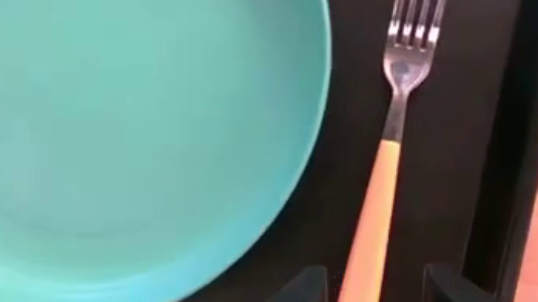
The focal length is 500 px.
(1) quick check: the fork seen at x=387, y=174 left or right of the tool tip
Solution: Right, that's it.
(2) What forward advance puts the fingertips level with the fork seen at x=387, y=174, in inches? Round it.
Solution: The fork seen at x=387, y=174 is 5 in ahead.
